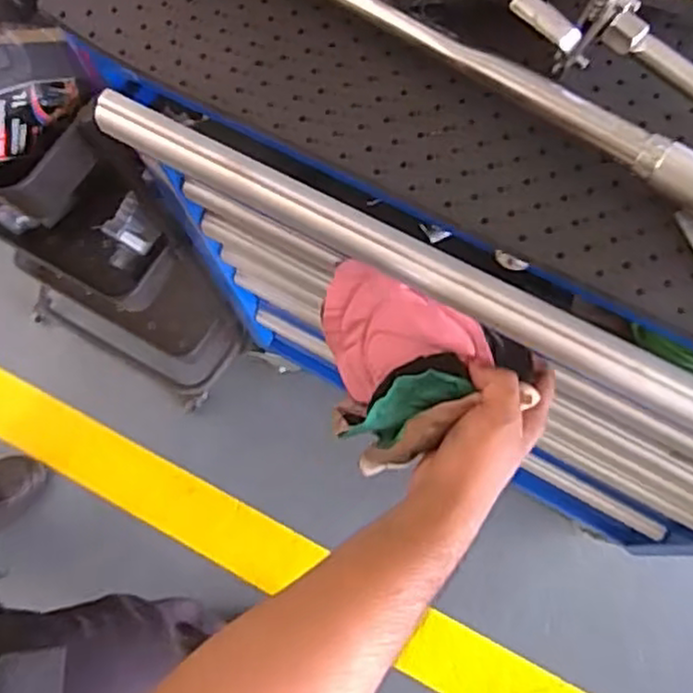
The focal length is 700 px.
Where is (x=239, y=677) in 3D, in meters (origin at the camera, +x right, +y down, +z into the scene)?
(-0.052, 0.160, 0.383)

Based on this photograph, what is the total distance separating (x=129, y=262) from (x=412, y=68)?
24.21 inches

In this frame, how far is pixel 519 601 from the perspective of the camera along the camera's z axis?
1.21 meters

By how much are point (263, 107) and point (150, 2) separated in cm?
10.9

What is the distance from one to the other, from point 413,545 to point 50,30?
537mm

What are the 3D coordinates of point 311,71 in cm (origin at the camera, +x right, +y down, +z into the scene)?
(-2.1, -16.9, 40.7)

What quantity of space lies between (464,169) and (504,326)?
9.8cm

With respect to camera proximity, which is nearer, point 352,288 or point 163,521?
point 352,288

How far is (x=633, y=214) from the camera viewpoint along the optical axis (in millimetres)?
375

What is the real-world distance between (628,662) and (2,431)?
110.2 cm

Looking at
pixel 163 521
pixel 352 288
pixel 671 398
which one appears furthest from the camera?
pixel 163 521

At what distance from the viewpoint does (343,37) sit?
1.356 feet

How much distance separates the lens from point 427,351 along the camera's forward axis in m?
0.50

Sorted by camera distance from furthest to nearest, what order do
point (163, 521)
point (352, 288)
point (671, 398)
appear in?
point (163, 521) > point (352, 288) > point (671, 398)

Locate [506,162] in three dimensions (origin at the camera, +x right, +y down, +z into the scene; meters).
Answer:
(0.092, -0.107, 0.387)

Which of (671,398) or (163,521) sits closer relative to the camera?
(671,398)

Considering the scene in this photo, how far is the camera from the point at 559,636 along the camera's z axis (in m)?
1.18

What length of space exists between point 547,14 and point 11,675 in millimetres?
525

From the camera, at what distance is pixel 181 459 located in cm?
130.7

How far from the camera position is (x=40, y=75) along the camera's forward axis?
612 mm

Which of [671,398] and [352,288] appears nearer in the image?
[671,398]

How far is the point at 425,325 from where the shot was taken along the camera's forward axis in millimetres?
489

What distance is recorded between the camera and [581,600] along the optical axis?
119.6 centimetres
